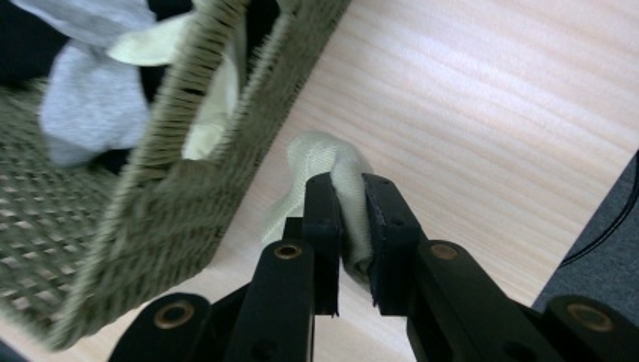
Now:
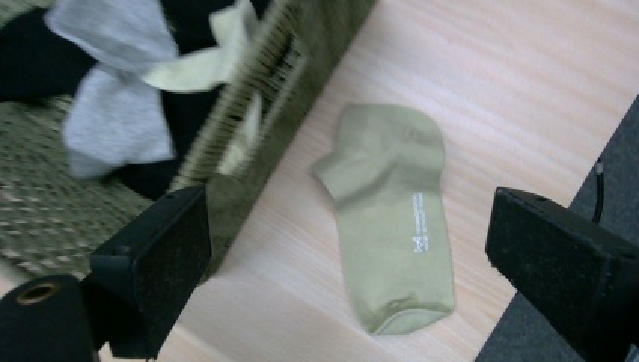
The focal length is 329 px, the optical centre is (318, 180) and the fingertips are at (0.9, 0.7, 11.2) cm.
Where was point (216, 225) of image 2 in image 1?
[195, 216]
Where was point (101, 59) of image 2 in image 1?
[69, 34]
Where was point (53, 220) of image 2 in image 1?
[28, 213]
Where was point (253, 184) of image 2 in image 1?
[241, 168]
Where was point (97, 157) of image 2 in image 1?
[76, 143]
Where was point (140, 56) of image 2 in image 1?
[113, 28]
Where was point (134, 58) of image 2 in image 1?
[106, 30]
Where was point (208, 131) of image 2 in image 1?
[157, 109]
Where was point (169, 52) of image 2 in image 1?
[146, 22]
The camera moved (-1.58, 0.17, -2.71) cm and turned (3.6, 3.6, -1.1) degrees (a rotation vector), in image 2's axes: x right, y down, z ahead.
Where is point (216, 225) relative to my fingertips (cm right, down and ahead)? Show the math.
Match in image 1: (195, 216)
Lens distortion: small
Corrected for the turn = (195, 216) rotated by (-3.6, -3.6, 1.1) degrees = (169, 236)
Shift in x = 169 − 216 = -47 px
Pixels from centre = 169 − 318 = -149 px
Depth = (focal length × move right − pixels from centre × move ahead) ÷ shift = (329 × (-1.58) − (-149) × (-2.71)) ÷ (-47) = (-519.82 − 403.79) ÷ (-47) = -923.61 ÷ (-47) = 19.7 cm
Right of the camera = (x − centre x) × depth ÷ focal length = (216 − 318) × 19.7 ÷ 329 = -6.1 cm
Down from the camera = (y − centre y) × depth ÷ focal length = (225 − 180) × 19.7 ÷ 329 = 2.7 cm
From the fingertips = (right, down, depth) − fingertips = (-6.1, 2.7, 19.7) − (0.9, 0.7, 11.2) = (-7.0, 2.0, 8.5) cm
Between the fingers? no
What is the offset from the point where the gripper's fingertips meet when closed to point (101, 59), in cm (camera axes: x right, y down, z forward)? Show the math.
Match in image 1: (69, 34)
Lens distortion: small
Corrected for the turn = (69, 34) rotated by (-3.6, -3.6, 1.1) degrees = (45, 46)
Shift in x = 45 − 101 = -56 px
Pixels from centre = 45 − 318 = -273 px
Depth = (focal length × move right − pixels from centre × move ahead) ÷ shift = (329 × (-1.58) − (-273) × (-2.71)) ÷ (-56) = (-519.82 − 739.83) ÷ (-56) = -1259.65 ÷ (-56) = 22.5 cm
Right of the camera ≈ -15.0 cm
Down from the camera ≈ -8.4 cm
From the fingertips = (right, down, depth) − fingertips = (-15.0, -8.4, 22.5) − (0.9, 0.7, 11.2) = (-15.9, -9.1, 11.3) cm
Between the fingers? no
